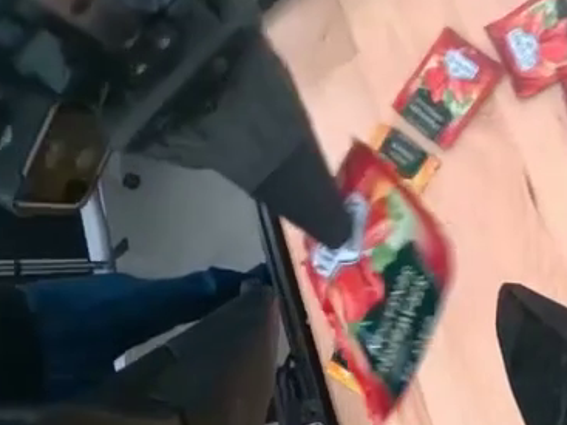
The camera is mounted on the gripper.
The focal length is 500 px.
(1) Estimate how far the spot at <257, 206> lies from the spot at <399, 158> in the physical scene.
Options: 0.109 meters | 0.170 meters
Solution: 0.170 meters
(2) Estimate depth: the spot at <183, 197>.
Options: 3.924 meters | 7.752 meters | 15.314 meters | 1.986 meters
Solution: 1.986 meters
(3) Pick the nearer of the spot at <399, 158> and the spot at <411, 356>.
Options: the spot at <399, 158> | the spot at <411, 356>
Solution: the spot at <411, 356>
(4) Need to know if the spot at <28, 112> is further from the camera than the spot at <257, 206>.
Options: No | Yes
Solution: No
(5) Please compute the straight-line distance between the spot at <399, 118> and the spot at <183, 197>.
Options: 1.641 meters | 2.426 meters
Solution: 1.641 meters
